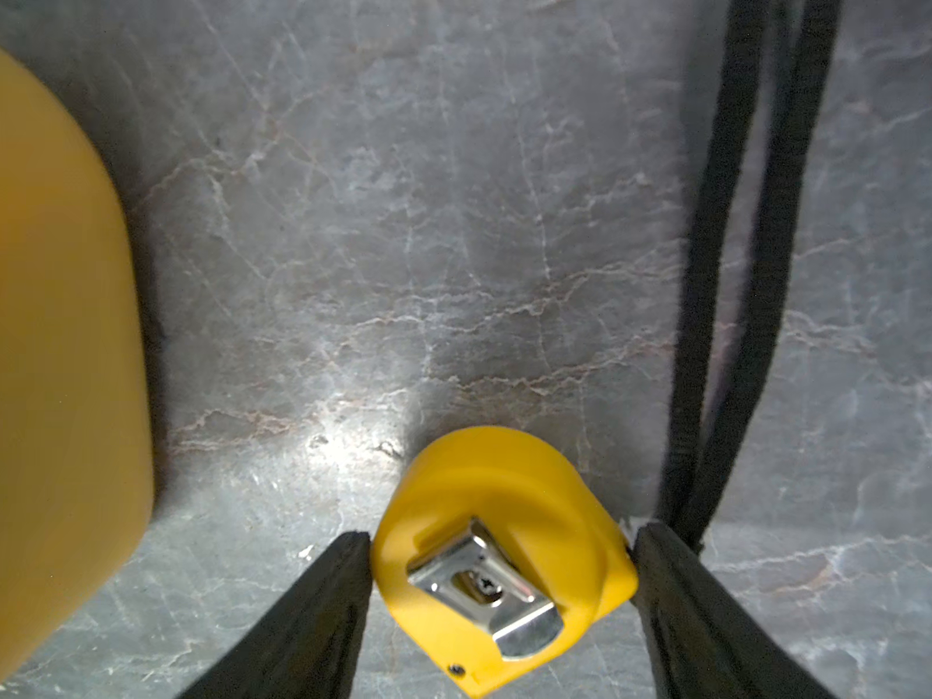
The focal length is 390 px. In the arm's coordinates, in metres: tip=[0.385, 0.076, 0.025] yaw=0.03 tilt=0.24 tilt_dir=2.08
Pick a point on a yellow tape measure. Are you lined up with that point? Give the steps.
Yellow tape measure: pixel (495, 562)
Where the gripper would land: (504, 561)
Offset right in the picture ≈ -0.001 m
Offset up in the picture ≈ 0.012 m
Picture right, in the arm's axes = (cos(yaw), sin(yaw)) = (cos(0.03), sin(0.03)) = (1.000, 0.030)
Picture up, in the arm's axes = (-sin(yaw), cos(yaw)) = (-0.030, 1.000)
Move = offset right × picture right + offset up × picture up = -0.001 × (1.000, 0.030) + 0.012 × (-0.030, 1.000) = (-0.001, 0.012) m
Goal = tip + move = (0.385, 0.076) + (-0.001, 0.012) = (0.384, 0.088) m
Length of the move = √((-0.001)² + 0.012²) = 0.012 m
Lined up (within 0.02 m)? 0.012 < 0.02, so yes
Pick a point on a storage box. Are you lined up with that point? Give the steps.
Storage box: pixel (41, 302)
Where the gripper would land: (504, 561)
Offset right in the picture ≈ -0.092 m
Offset up in the picture ≈ 0.060 m
Picture right, in the arm's axes = (cos(yaw), sin(yaw)) = (cos(0.03), sin(0.03)) = (1.000, 0.030)
Picture up, in the arm's axes = (-sin(yaw), cos(yaw)) = (-0.030, 1.000)
Move = offset right × picture right + offset up × picture up = -0.092 × (1.000, 0.030) + 0.060 × (-0.030, 1.000) = (-0.094, 0.057) m
Goal = tip + move = (0.385, 0.076) + (-0.094, 0.057) = (0.291, 0.133) m
Length of the move = √((-0.094)² + 0.057²) = 0.110 m
Lined up (within 0.02 m)? 0.110 ≥ 0.02, so no
